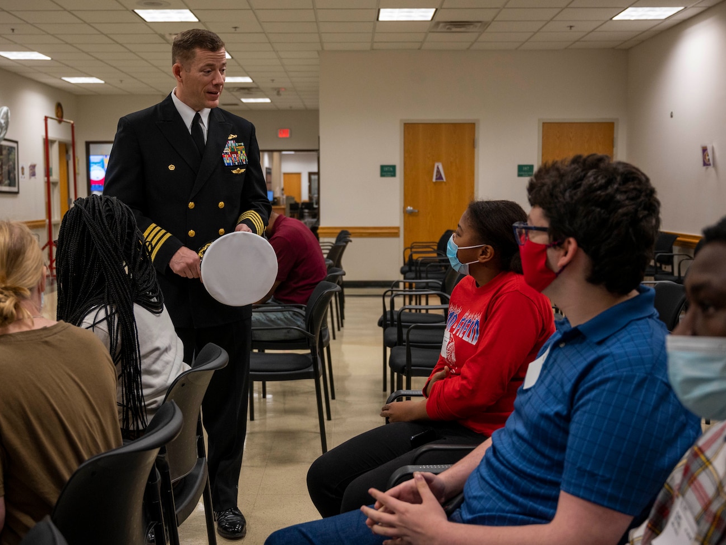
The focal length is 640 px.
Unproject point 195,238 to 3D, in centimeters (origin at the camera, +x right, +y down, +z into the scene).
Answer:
(-57, -12, 219)

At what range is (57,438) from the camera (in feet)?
3.68

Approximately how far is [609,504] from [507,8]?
20.7 ft

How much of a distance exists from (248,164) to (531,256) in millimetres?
1419

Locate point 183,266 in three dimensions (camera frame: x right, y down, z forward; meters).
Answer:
(-0.57, -0.02, 2.03)

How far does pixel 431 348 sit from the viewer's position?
135 inches

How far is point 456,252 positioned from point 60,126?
11.4 metres

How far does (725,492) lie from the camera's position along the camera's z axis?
771mm

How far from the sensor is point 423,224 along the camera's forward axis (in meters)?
8.58

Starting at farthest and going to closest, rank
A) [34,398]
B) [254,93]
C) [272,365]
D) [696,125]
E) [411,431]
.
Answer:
1. [254,93]
2. [696,125]
3. [272,365]
4. [411,431]
5. [34,398]

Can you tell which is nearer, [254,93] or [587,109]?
[587,109]

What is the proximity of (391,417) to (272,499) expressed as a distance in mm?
904

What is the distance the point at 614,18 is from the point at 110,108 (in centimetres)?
898

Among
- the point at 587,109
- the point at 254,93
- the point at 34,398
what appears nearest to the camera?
the point at 34,398

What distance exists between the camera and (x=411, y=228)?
28.2 ft

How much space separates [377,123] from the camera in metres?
8.36

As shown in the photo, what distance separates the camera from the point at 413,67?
8296mm

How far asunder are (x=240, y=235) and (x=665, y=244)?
6.24 metres

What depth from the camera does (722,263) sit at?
748 millimetres

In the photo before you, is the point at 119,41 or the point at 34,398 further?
the point at 119,41

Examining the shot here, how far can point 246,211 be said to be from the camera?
7.60ft

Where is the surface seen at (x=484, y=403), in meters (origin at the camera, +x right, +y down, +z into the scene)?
(0.32, 0.34, 1.69)

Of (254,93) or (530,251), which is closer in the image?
(530,251)
